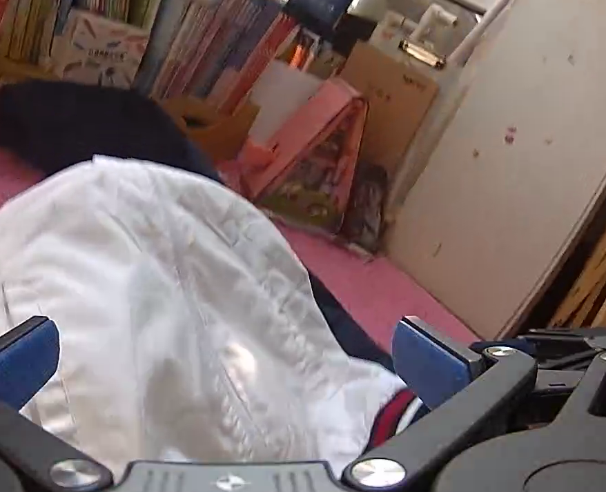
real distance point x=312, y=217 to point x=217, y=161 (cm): 19.2
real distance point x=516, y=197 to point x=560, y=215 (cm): 8.2
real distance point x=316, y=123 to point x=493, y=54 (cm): 34.3
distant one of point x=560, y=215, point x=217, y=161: point x=217, y=161
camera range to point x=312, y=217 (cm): 83.5
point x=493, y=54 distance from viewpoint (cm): 80.8
